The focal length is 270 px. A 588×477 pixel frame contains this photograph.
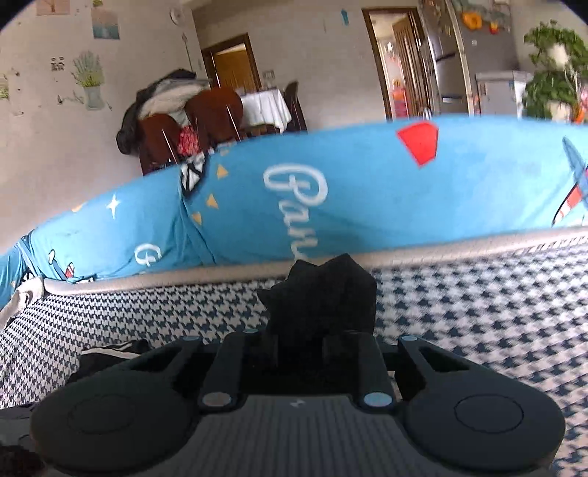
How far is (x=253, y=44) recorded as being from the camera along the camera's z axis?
3.18 metres

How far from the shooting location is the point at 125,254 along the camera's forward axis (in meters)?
0.46

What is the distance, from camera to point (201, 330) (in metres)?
0.31

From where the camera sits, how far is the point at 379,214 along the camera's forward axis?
342 mm

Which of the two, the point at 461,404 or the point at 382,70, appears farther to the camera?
the point at 382,70

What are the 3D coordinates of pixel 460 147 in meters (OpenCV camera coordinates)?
(0.217, -0.142, 0.295)

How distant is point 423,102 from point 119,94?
12.695ft

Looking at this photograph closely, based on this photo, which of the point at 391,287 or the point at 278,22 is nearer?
the point at 391,287

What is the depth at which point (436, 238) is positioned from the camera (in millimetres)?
332

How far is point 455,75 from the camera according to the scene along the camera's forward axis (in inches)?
60.26

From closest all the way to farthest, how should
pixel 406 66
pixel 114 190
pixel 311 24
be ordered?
1. pixel 114 190
2. pixel 311 24
3. pixel 406 66

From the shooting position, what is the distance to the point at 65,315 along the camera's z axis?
413 mm

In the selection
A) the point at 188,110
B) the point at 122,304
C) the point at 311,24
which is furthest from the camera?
the point at 311,24

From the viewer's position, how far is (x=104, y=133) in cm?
130.8

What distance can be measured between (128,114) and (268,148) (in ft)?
5.17

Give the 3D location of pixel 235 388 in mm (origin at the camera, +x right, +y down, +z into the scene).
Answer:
(-15, 33, 60)

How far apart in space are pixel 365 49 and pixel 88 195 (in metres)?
3.85

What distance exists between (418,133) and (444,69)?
7.401 feet

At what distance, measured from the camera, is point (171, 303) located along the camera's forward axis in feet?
1.22

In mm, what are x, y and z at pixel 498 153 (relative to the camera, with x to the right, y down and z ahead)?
(279, -139, 281)

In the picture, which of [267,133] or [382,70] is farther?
[382,70]

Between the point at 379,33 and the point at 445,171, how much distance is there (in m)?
4.38

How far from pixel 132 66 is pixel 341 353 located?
2.40m
